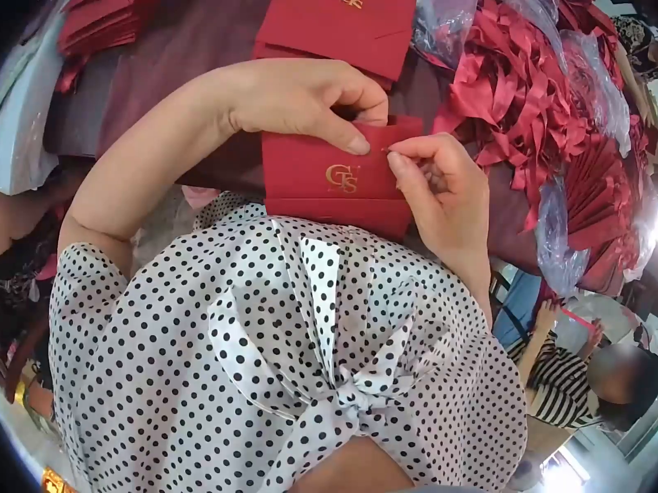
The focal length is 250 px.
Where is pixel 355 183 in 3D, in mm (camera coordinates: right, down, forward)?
(21, -52, 203)

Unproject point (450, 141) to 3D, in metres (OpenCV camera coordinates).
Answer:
(0.082, -0.072, 0.147)

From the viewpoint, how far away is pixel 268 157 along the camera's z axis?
0.641 feet

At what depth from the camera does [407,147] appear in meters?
0.16

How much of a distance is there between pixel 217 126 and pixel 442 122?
0.634 ft

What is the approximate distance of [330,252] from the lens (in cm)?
14.0

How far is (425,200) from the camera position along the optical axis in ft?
0.56

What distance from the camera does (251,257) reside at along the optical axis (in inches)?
6.21

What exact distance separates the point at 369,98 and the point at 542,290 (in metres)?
0.96

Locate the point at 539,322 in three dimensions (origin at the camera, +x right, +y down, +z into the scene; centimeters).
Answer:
(67.9, 25.1, 57.6)

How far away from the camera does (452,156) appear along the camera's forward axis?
0.482 feet

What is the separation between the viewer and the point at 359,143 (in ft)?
0.55

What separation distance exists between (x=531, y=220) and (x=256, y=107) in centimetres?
39.5

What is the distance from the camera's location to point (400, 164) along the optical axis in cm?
17.0

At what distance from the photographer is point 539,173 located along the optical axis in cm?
25.4
